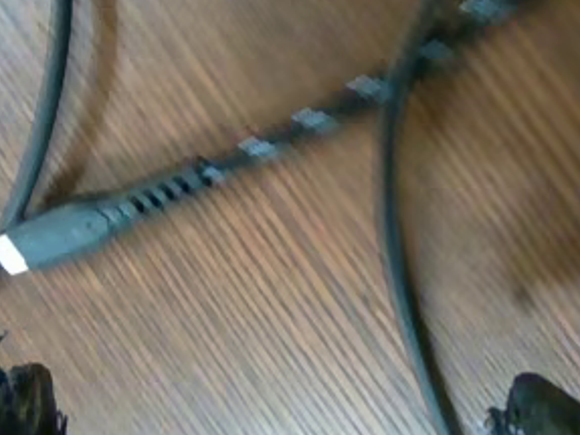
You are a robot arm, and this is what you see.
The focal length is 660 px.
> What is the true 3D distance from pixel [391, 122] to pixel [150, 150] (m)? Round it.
0.05m.
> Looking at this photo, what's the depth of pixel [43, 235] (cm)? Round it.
14cm.
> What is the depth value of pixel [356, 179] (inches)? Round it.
5in.
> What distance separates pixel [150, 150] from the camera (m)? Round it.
0.13m.
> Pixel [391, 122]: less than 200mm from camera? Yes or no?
Yes.
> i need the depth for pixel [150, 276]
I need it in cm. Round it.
14cm.
